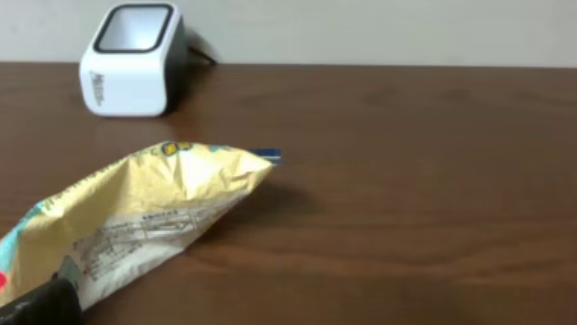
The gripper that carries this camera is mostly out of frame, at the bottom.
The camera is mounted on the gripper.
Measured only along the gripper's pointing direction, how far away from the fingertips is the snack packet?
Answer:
Still 16 cm.
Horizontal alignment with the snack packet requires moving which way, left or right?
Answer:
Easy: left.
